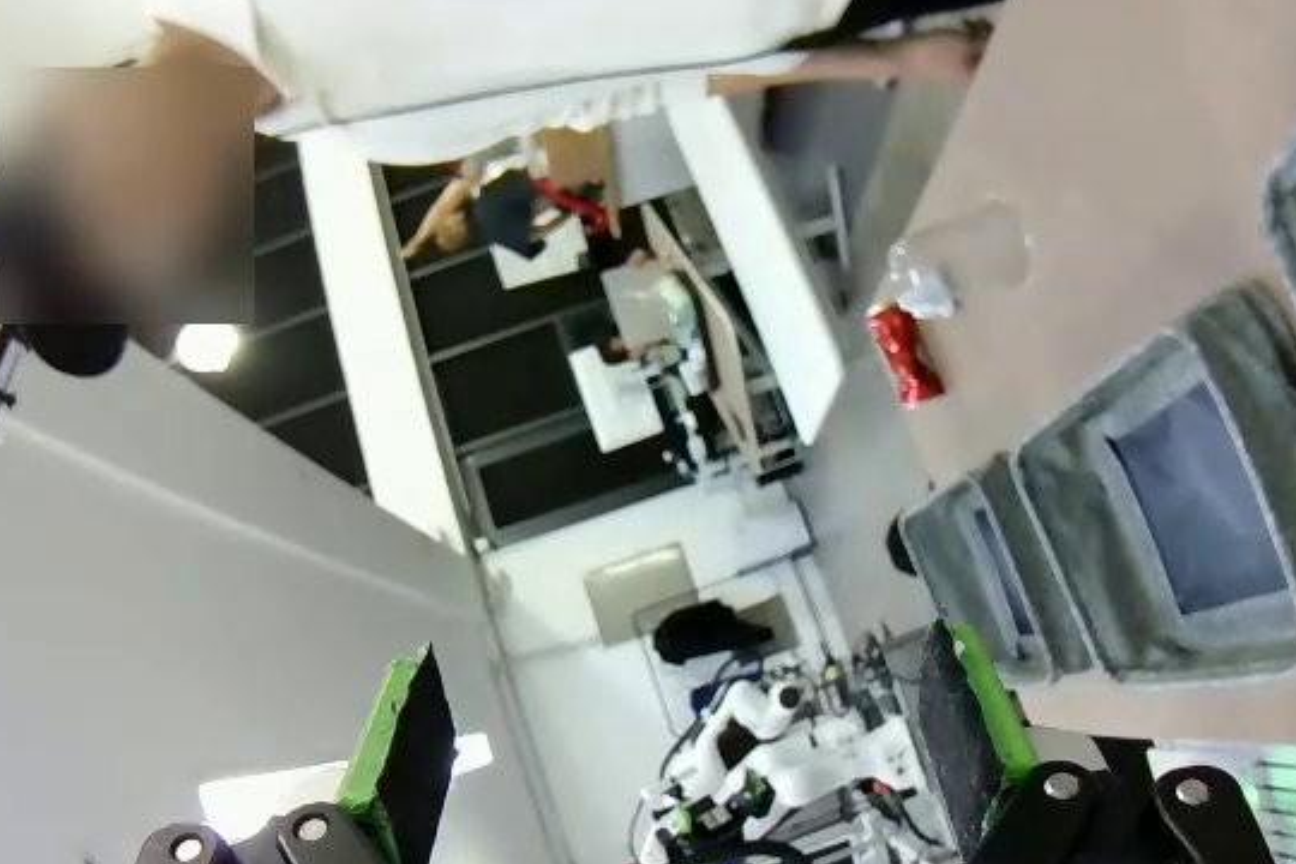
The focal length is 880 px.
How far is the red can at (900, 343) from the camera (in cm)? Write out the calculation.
Actual size ≈ 12.0 cm
Edges: (883, 305), (925, 399)
Size in the image = sqrt((925 - 883)^2 + (399 - 305)^2) = 103 px
Distance = focal length * actual size / size in the image = 880 * 12.0 / 103 = 102.5 cm
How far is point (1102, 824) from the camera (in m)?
0.088
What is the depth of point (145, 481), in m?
2.344
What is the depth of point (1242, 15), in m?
0.364
